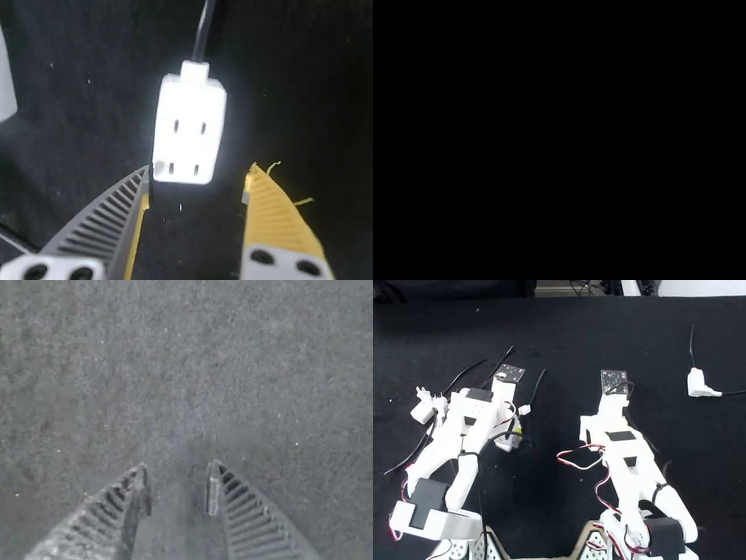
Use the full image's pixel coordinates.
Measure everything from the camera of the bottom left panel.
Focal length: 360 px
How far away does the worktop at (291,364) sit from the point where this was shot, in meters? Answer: Approximately 0.140 m.
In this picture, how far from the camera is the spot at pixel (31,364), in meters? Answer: I'd estimate 0.152 m.
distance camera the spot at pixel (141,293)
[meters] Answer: Estimated at 0.150 m.
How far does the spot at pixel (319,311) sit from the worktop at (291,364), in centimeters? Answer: Roughly 2.3 cm.
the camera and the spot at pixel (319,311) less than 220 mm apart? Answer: Yes
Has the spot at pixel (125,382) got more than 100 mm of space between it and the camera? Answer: Yes
